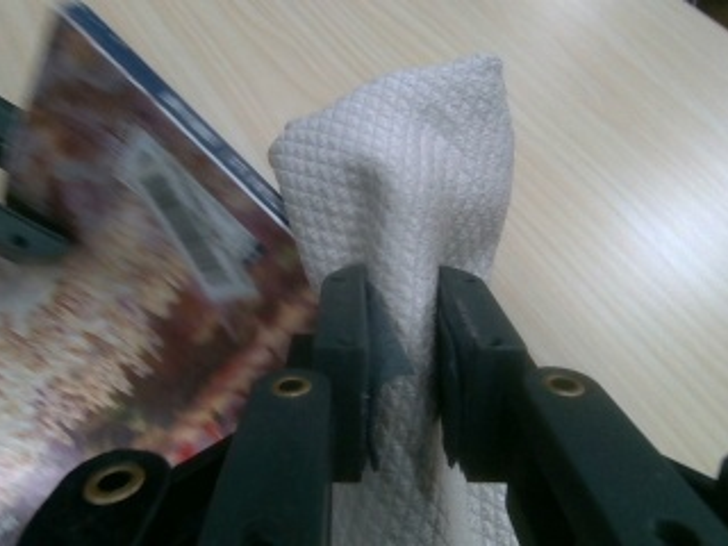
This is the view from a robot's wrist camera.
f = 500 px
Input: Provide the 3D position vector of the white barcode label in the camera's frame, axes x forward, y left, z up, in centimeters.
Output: (12.7, 3.4, 0.7)
